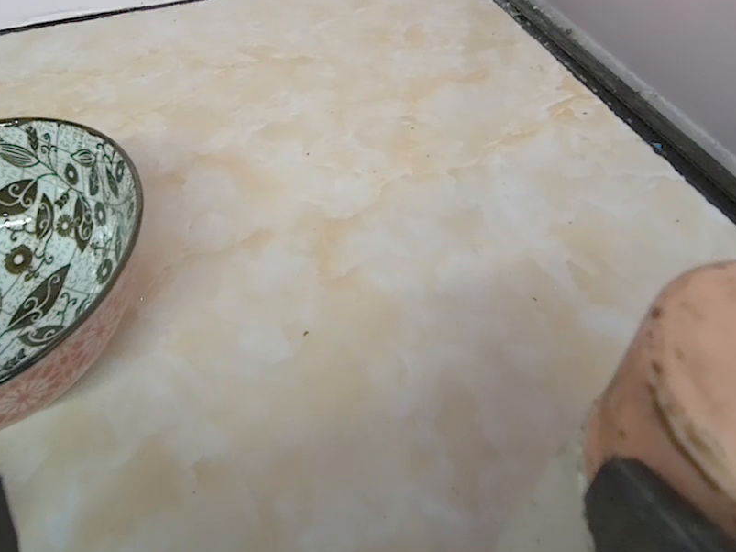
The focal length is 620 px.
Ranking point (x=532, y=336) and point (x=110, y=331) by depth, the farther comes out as point (x=532, y=336).
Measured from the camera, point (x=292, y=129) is 33.2 cm away.
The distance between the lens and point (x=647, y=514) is 9.4 cm.
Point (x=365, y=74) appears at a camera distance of 37.1 cm.
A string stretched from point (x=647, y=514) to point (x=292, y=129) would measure 27.2 cm.
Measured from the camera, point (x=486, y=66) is 38.2 cm away.
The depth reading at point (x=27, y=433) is 21.5 cm.
